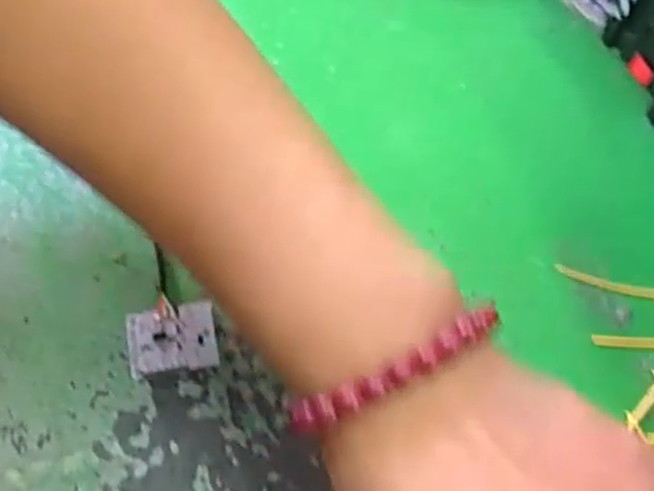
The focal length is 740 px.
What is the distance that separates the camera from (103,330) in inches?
10.79

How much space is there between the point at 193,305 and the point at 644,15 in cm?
21.7

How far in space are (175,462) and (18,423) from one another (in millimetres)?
58

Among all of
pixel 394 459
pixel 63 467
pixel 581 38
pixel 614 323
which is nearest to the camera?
pixel 394 459

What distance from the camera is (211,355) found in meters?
0.270

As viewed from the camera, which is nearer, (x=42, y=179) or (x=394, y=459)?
(x=394, y=459)

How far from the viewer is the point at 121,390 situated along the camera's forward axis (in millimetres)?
265

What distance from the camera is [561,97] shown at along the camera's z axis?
0.343 m

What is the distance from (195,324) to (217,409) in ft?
0.108

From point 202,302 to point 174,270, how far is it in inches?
0.67

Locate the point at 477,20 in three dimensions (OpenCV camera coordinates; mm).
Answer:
(72, -108, 357)

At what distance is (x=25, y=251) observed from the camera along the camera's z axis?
0.288 m

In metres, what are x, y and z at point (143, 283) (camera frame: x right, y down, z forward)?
(-0.071, 0.015, 0.282)

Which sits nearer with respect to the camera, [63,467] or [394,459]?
[394,459]

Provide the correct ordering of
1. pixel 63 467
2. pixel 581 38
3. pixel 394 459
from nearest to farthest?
pixel 394 459, pixel 63 467, pixel 581 38

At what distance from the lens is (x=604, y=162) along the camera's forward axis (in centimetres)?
32.8

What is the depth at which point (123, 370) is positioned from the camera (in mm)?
269

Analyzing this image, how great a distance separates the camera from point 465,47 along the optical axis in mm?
350

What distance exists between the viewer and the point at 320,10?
0.357 meters

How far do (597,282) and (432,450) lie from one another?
144 millimetres

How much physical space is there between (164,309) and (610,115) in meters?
0.215

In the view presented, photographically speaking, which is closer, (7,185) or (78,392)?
(78,392)

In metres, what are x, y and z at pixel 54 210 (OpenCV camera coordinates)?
(-0.111, -0.014, 0.294)
